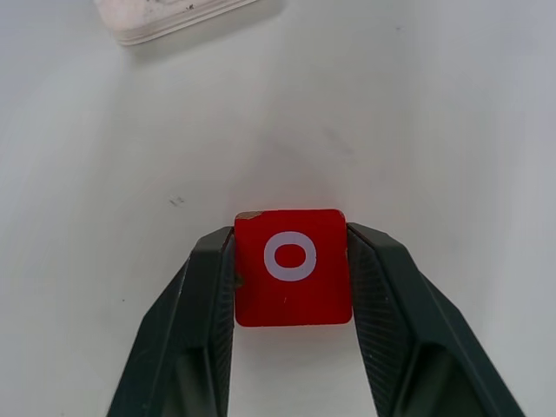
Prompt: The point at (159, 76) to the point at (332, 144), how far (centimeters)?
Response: 6.5 centimeters

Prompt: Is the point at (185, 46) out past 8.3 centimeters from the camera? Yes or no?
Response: yes

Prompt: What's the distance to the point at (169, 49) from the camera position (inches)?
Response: 4.7 inches

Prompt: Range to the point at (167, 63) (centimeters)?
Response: 12.0 centimeters

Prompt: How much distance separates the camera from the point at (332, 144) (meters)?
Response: 0.118 meters

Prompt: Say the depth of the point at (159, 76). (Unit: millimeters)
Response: 120 millimeters

